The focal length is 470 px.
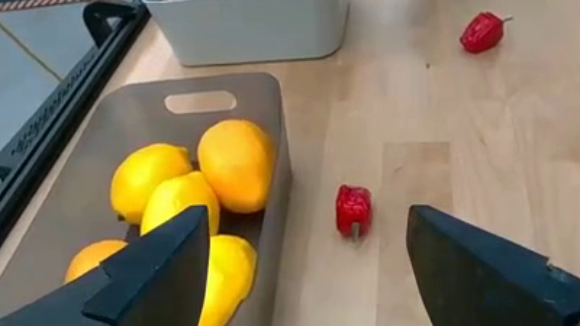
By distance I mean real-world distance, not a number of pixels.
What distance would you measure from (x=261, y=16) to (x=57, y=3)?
2.894m

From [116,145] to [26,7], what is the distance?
3.078 m

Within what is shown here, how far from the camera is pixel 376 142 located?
374 mm

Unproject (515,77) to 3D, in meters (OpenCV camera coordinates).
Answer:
(0.185, -0.071, 0.392)

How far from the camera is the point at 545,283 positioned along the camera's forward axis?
2.76 inches

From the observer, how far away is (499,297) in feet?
0.241

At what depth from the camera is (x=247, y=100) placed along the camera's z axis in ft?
1.116

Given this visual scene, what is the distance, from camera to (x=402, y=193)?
1.104ft

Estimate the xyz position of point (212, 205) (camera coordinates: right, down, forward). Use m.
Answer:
(-0.051, 0.027, 0.306)

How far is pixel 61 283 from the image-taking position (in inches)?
11.23

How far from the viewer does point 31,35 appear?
101.83 inches

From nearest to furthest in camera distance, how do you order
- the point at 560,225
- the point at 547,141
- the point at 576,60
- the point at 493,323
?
1. the point at 493,323
2. the point at 560,225
3. the point at 547,141
4. the point at 576,60

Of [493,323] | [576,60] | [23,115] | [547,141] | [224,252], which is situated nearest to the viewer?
[493,323]

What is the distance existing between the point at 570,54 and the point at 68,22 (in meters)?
2.743

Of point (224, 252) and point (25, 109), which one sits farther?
point (25, 109)

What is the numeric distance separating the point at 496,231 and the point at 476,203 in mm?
24

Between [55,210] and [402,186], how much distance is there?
235 millimetres

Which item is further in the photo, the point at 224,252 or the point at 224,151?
the point at 224,151

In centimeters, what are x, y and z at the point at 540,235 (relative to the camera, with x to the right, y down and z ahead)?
(15.3, 4.4, 29.5)

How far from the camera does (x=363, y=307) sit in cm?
28.5

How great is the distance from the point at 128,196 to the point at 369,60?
25.5cm

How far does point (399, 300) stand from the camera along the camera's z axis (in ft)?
0.934

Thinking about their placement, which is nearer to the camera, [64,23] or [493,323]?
[493,323]
